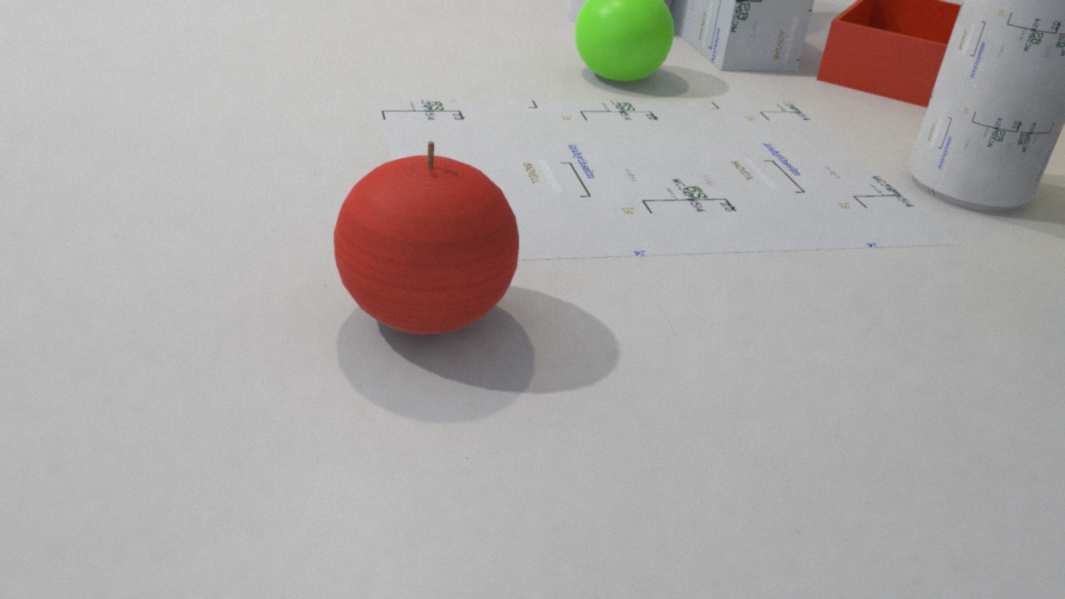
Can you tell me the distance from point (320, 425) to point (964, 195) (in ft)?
1.317

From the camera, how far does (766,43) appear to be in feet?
2.375

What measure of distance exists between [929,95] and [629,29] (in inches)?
9.33

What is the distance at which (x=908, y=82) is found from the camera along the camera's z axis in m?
0.697

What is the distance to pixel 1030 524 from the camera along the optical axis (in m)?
0.328

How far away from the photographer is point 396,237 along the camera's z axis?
0.349 metres

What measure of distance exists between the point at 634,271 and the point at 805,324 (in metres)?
0.084

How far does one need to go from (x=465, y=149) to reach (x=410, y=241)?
21.9 centimetres

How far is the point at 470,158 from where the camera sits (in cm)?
54.6

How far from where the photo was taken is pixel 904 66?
694mm

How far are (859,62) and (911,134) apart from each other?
0.090m

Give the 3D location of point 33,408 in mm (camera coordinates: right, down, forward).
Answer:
(-177, 39, 331)

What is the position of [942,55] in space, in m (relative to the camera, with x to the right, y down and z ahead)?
(0.297, -0.177, 0.677)

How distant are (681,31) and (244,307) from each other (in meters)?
0.522

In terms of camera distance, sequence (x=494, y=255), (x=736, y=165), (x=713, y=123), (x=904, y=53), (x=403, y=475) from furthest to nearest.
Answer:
(x=904, y=53) → (x=713, y=123) → (x=736, y=165) → (x=494, y=255) → (x=403, y=475)

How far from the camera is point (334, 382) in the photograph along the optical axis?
14.16 inches

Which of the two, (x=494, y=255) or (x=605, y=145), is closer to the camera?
(x=494, y=255)

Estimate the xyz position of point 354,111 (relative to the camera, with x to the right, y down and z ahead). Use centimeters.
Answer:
(-11.3, -11.9, 59.1)

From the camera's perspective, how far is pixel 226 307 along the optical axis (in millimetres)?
395

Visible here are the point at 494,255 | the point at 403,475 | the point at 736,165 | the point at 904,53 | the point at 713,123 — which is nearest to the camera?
the point at 403,475

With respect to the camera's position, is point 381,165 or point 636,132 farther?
point 636,132

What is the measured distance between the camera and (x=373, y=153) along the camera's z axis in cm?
54.0
